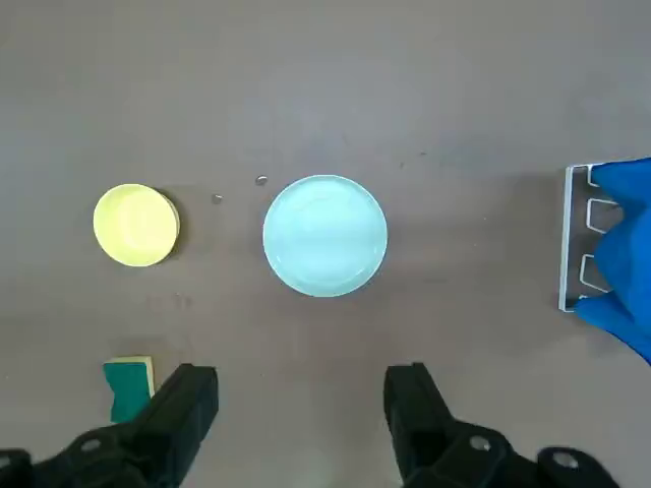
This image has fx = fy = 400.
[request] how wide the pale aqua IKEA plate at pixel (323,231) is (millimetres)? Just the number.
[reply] 185
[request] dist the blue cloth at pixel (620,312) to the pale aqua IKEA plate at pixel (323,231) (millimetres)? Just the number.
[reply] 412
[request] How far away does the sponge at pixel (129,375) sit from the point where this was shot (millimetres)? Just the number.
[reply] 620
